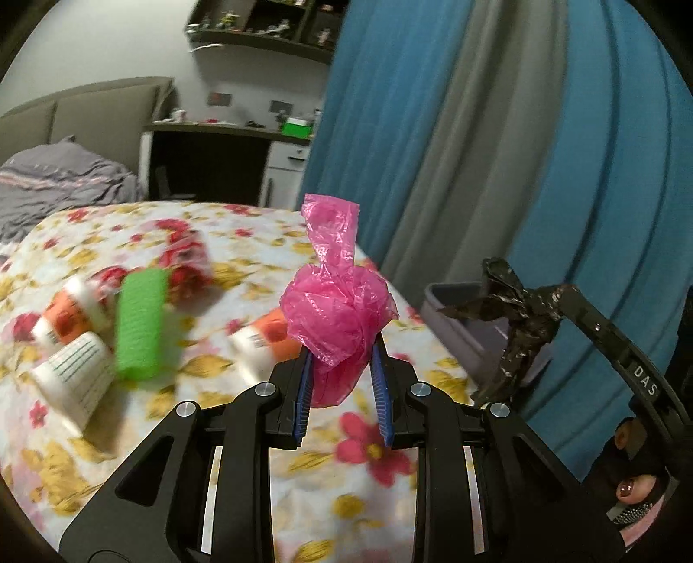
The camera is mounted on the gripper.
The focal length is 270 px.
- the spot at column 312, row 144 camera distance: 49 in
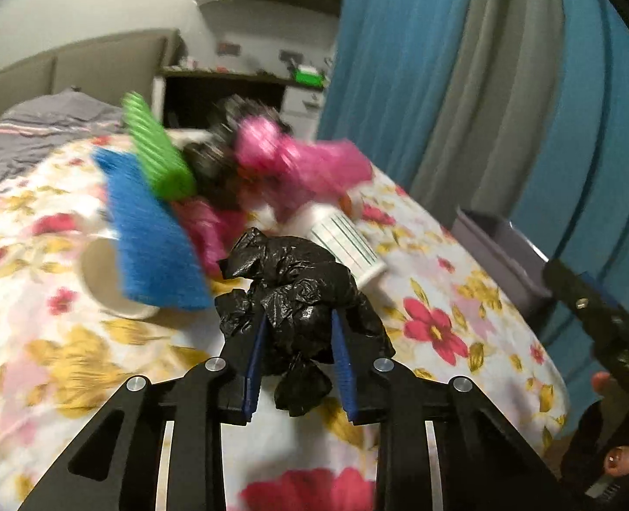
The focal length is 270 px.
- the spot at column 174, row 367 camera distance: 5 in
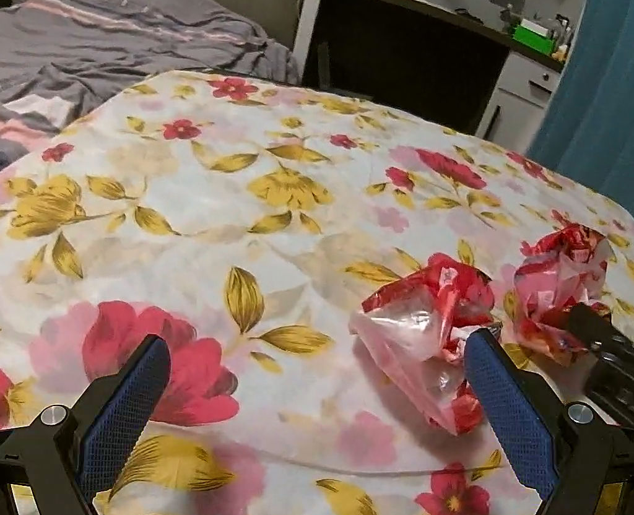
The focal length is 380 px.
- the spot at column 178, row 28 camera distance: 42 in
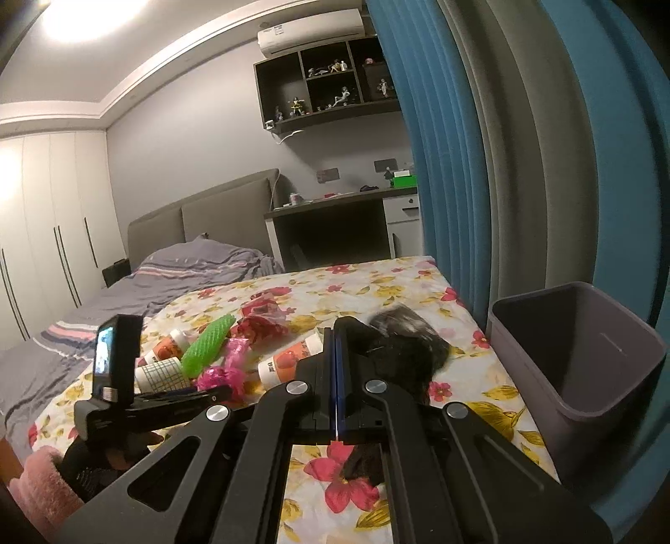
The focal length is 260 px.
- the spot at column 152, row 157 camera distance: 78 in
